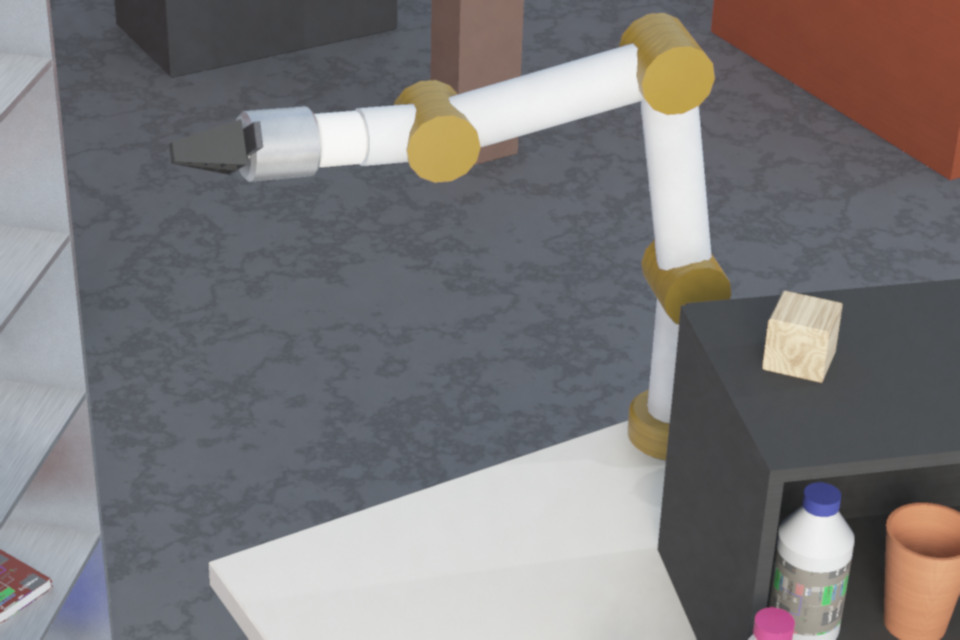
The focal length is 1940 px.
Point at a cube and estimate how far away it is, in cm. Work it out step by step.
Position in the image: (802, 336)
Edge pixels: (793, 375), (810, 297)
Apparent span = sqrt((810 - 793)**2 + (375 - 297)**2) = 80 px
Physical span ~ 6.4 cm
Depth = focal length * physical span / apparent span = 1940 * 6.4 / 80 = 155.2 cm
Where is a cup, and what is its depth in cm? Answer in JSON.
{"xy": [919, 577], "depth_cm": 160.6}
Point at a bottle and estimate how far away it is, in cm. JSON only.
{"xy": [813, 564], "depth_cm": 159.5}
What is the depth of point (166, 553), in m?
2.782
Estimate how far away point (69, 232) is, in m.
2.219
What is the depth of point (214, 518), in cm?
285.2
